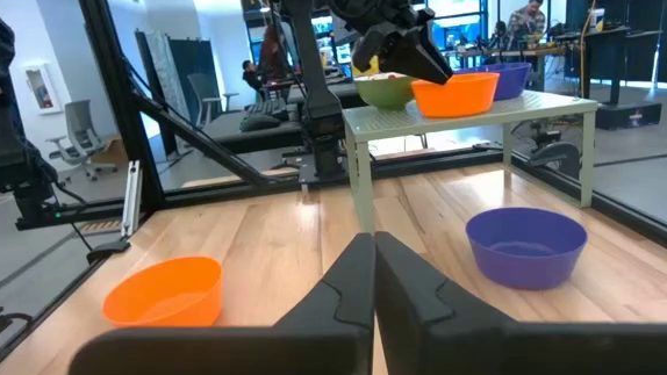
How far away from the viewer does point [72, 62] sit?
424 cm.
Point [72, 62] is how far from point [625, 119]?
586 cm.
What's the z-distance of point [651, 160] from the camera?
300 cm.
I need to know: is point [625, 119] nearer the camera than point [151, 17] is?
Yes.
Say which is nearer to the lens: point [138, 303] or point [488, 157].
Point [138, 303].
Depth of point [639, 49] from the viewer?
398 cm.
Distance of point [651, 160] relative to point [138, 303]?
381 cm.
